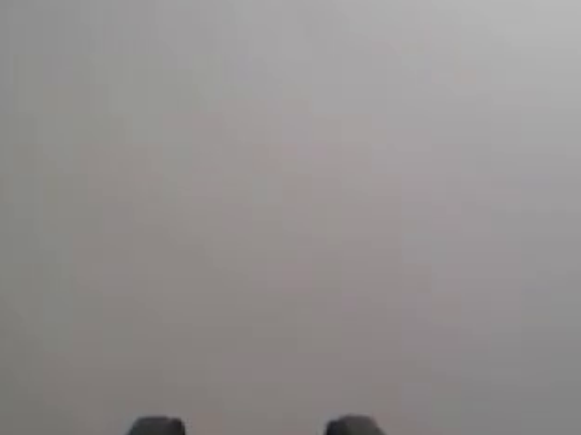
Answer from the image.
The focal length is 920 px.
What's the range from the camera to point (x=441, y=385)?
0.607 metres
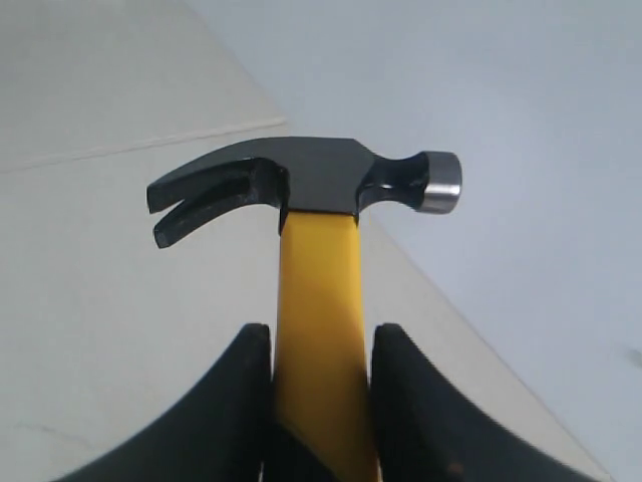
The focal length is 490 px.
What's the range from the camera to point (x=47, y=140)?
0.554 metres
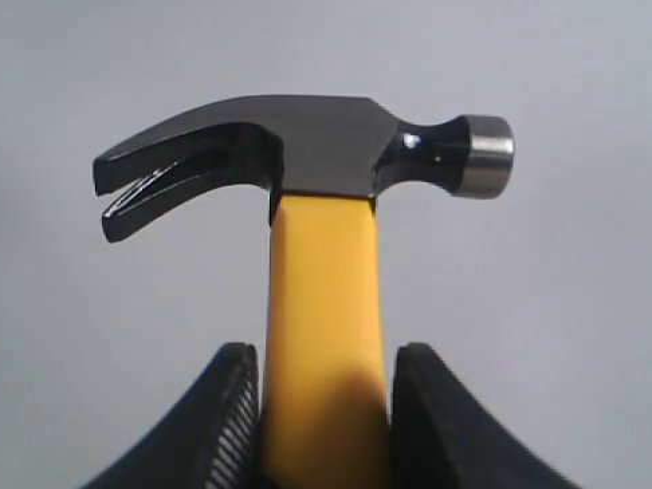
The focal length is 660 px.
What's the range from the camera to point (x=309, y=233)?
0.119 metres
